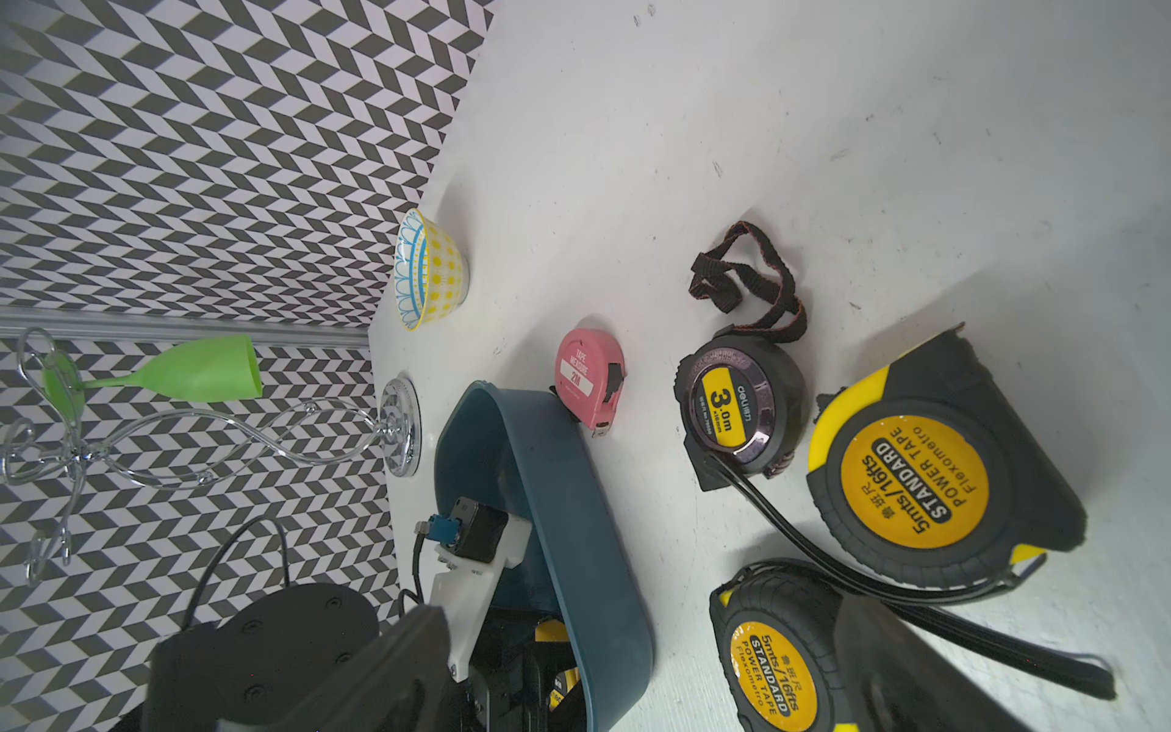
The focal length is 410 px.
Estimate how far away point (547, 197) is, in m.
0.336
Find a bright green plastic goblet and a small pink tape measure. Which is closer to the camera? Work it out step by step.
Bright green plastic goblet: at (196, 376), depth ≈ 48.9 cm
Small pink tape measure: at (590, 379), depth ≈ 27.0 cm
Compare the depths: 27.0 < 48.9
Closer: small pink tape measure
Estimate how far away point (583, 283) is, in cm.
30.3
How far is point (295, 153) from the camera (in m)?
0.473
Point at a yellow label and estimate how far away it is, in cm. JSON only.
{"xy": [739, 407], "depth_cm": 17.4}
